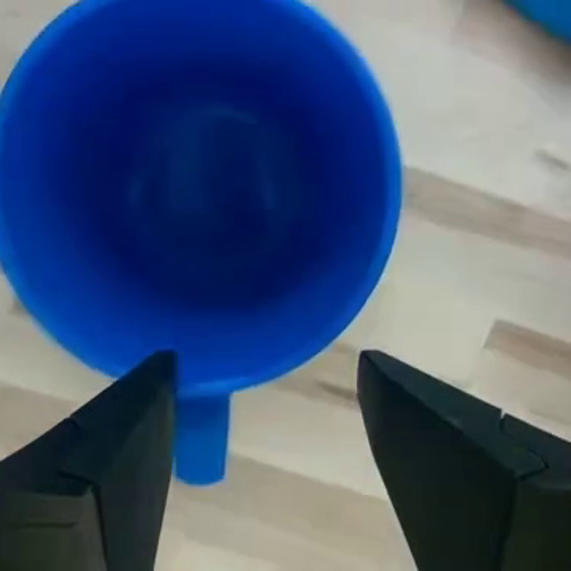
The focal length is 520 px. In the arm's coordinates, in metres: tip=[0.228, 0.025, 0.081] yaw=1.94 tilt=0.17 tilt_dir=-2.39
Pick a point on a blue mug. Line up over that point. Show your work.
Blue mug: at (194, 180)
Spot straight below the gripper: (282, 363)
Offset right in the image ≈ -0.031 m
Offset up in the image ≈ 0.040 m
Image right, in the arm's axes = (cos(yaw), sin(yaw)) = (cos(1.94), sin(1.94)) = (-0.361, 0.933)
Image up, in the arm's axes = (-sin(yaw), cos(yaw)) = (-0.933, -0.361)
Move = offset right * image right + offset up * image up = -0.031 * (-0.361, 0.933) + 0.040 * (-0.933, -0.361) = (-0.026, -0.043) m
New position = tip + move = (0.228, 0.025) + (-0.026, -0.043) = (0.202, -0.018) m
Distance to move = sqrt((-0.026)^2 + (-0.043)^2) = 0.050 m
Lined up before the move (within 0.02 m)? 0.050 >= 0.02, so no
